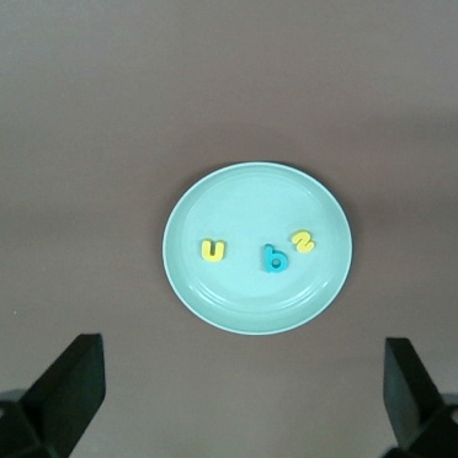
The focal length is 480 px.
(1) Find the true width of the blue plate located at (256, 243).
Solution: 19.7 cm
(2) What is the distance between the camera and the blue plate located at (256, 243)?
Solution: 51.8 cm
